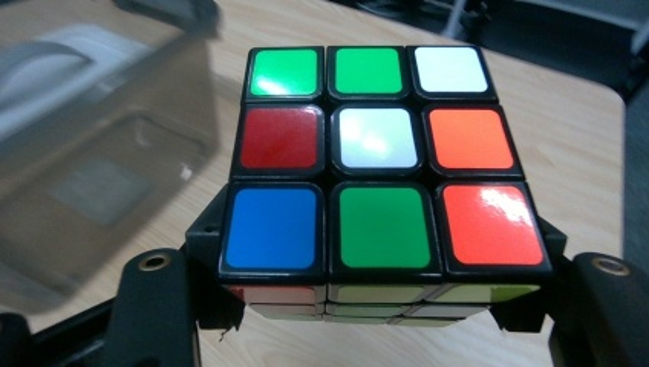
shallower of pixel (521, 129) and pixel (600, 198) - Pixel (600, 198)
pixel (34, 35) camera range - 42 centimetres
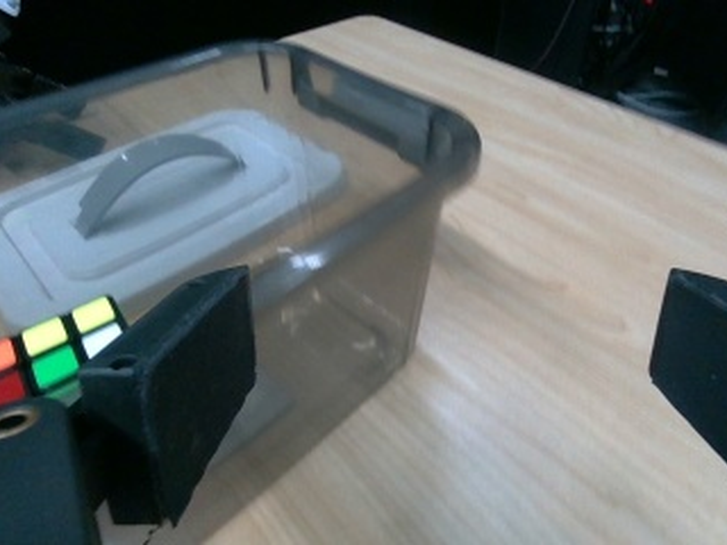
shallower of pixel (344, 98) and pixel (634, 28) - Pixel (344, 98)
pixel (382, 32) camera range - 63 centimetres
